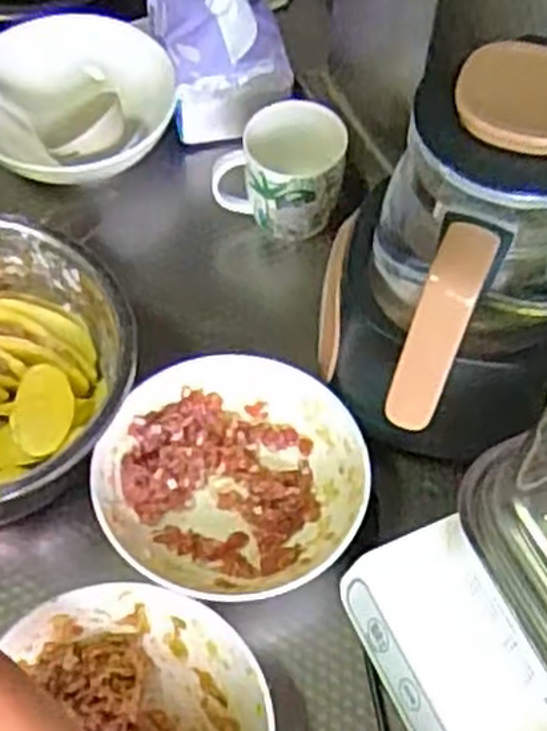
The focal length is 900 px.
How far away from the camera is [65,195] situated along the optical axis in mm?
797

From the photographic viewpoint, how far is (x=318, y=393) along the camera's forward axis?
62.1 cm

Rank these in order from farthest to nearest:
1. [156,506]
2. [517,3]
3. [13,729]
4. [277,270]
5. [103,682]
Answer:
1. [277,270]
2. [517,3]
3. [156,506]
4. [103,682]
5. [13,729]

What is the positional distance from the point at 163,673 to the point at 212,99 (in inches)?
18.90

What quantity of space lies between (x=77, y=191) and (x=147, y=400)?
0.793 ft

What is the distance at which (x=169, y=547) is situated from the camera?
23.26 inches

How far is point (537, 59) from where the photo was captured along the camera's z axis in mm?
514

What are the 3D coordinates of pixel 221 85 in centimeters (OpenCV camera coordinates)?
(-4.3, -22.5, 78.8)

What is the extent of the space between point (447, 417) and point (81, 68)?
46.8 cm

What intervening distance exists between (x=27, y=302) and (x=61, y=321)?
0.03 metres

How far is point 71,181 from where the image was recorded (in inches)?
30.01

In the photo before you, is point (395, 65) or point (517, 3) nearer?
point (517, 3)

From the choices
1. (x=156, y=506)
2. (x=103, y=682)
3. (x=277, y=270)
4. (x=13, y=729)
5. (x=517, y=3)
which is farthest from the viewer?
(x=277, y=270)

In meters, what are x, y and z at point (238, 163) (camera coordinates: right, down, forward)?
(-0.028, -0.154, 0.736)

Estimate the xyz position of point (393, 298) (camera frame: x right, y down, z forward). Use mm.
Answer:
(84, -45, 657)

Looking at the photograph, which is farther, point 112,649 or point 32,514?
point 32,514

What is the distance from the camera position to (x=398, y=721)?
54.7 centimetres

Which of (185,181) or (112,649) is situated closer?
(112,649)

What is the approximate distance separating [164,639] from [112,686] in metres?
0.04

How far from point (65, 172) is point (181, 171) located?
4.65 inches

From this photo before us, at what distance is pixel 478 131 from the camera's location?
494 mm

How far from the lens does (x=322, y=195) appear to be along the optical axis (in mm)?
728

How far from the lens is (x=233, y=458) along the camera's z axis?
636 mm
